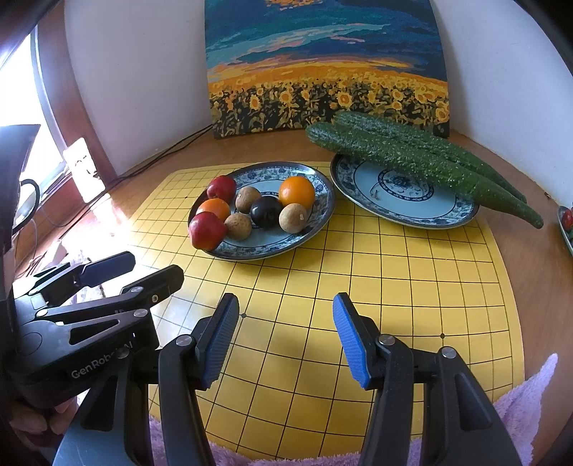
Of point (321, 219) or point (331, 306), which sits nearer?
point (331, 306)

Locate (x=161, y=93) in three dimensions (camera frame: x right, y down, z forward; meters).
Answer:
(-0.301, -0.352, 0.376)

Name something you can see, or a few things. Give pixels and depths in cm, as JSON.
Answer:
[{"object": "fruit", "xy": [254, 212], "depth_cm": 18.8}]

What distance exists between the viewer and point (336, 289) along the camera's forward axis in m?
0.15

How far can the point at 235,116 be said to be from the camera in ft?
1.28

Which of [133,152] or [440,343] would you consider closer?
[440,343]

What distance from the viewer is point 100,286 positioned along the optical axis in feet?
0.60

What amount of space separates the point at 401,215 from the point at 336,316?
0.13 meters

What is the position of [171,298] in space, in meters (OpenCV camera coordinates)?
(-0.100, 0.050, 0.167)

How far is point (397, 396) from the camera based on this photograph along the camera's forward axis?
0.05 meters

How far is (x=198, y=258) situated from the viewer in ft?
0.64

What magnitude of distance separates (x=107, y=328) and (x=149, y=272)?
14.3cm

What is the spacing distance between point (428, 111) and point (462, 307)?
375 mm

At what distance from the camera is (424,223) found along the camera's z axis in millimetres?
167

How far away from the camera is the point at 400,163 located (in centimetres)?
18.8

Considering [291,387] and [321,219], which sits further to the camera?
[321,219]

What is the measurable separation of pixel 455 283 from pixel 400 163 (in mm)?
124

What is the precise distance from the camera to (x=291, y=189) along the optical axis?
7.44 inches
